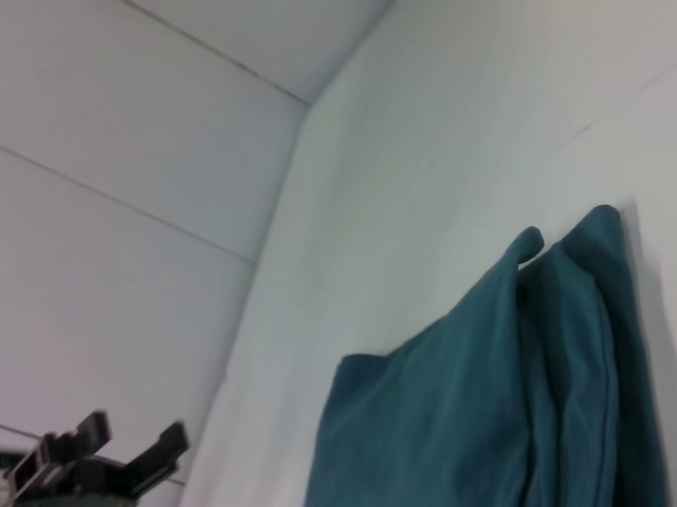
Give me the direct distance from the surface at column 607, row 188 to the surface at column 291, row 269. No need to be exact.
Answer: Somewhere around 59 cm.
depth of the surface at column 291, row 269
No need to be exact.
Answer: 93 cm from the camera.
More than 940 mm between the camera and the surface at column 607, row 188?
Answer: No.
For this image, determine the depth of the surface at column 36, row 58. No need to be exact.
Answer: About 107 cm.
